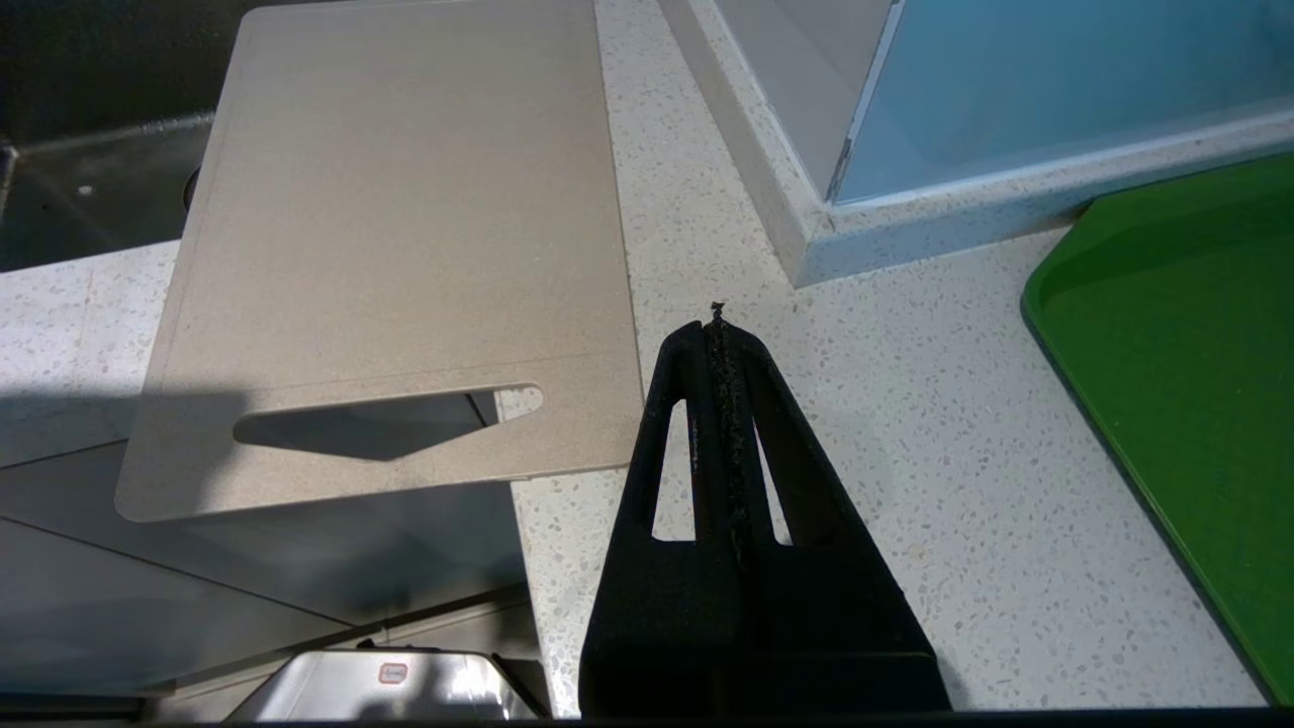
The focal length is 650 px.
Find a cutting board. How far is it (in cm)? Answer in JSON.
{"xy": [401, 261], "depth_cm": 37.2}
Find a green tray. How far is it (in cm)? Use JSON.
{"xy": [1161, 286], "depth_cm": 36.3}
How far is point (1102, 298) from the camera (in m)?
0.36
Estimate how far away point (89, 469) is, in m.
0.41
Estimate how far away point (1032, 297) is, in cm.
34.7
